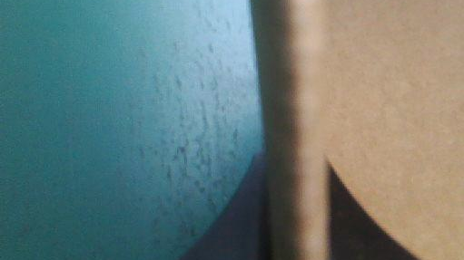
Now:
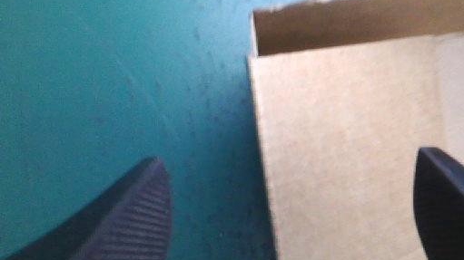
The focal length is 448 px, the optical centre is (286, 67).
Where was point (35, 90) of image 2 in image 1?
[78, 79]
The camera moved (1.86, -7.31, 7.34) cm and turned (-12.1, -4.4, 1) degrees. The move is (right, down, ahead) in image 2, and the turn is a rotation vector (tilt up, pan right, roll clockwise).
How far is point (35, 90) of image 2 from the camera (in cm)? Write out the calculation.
In image 1: (78, 79)
Lens distortion: small
With the camera's turn undone = (78, 79) rotated by (12.1, 4.4, -1) degrees = (115, -12)
Parallax in y = -12 - 90 = -102 px
Pixels from centre = -12 - 67 = -79 px
Depth = (focal length · move down - pixels from centre · move ahead) / parallax = (448 · (-7.31) - (-79) · 7.34) / (-102) = (-3274.88 - (-579.86)) / (-102) = -2695.02 / (-102) = 26.4 cm
